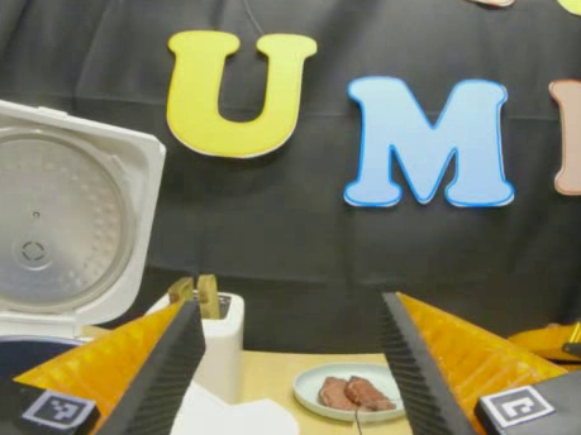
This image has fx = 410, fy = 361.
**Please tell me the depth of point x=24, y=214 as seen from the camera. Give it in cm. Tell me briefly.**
The distance from the camera to point x=24, y=214 is 32.7 centimeters.

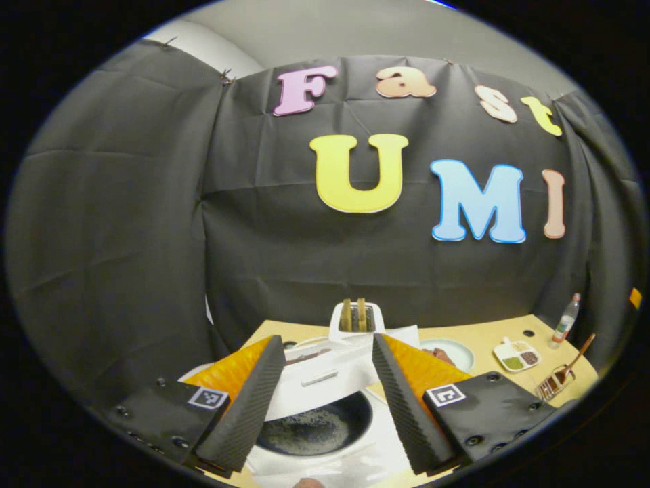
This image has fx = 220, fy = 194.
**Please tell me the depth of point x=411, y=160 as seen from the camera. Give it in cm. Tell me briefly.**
The distance from the camera to point x=411, y=160 is 64.7 centimeters.

